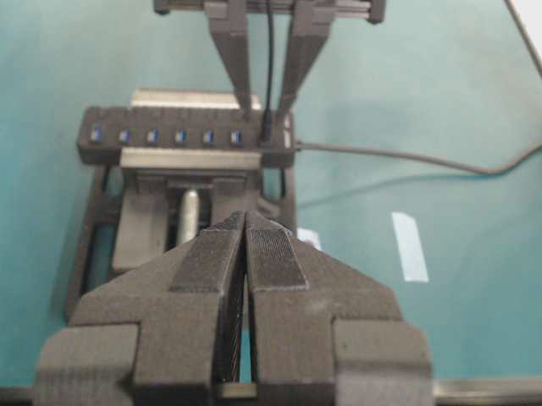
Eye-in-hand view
USB pixel ... (267, 130)
fixed hub pixel ... (182, 136)
point (191, 46) ↔ point (58, 304) distance ... 28 centimeters.
depth to the vise located at (157, 220) ... 38 centimeters.
